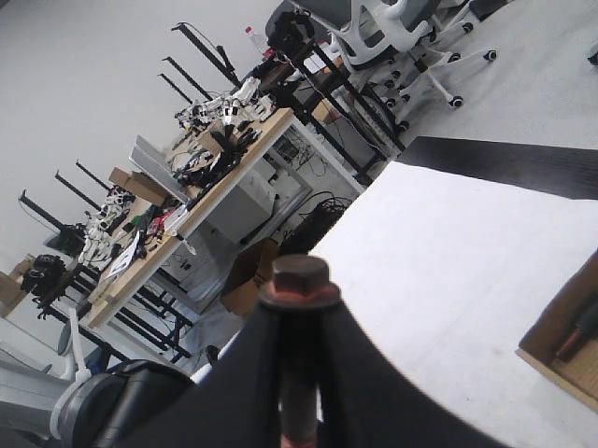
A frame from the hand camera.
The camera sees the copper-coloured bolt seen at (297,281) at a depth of 104 millimetres.
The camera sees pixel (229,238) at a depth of 3490 millimetres.
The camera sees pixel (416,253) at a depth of 656 millimetres.
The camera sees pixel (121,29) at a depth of 4353 millimetres.
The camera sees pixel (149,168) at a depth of 2142 millimetres.
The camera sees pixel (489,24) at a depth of 2970 millimetres.
